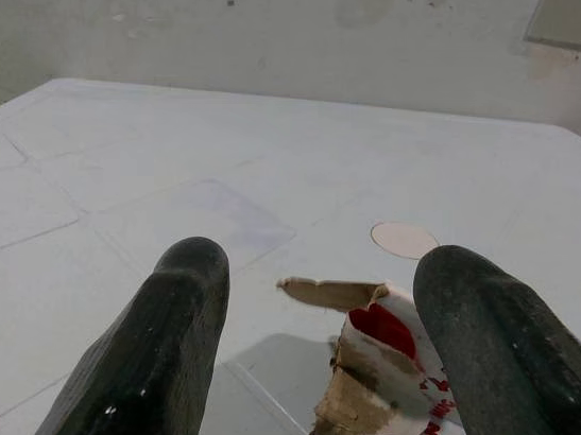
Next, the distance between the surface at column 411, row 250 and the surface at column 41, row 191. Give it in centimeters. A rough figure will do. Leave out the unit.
27

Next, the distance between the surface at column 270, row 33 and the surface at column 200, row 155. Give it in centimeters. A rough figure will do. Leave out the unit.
34

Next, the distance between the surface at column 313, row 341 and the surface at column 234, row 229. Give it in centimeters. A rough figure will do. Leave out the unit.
12

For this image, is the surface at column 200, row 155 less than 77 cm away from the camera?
yes

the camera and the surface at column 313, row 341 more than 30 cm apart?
no

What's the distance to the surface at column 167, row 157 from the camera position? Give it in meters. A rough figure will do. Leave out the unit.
0.41

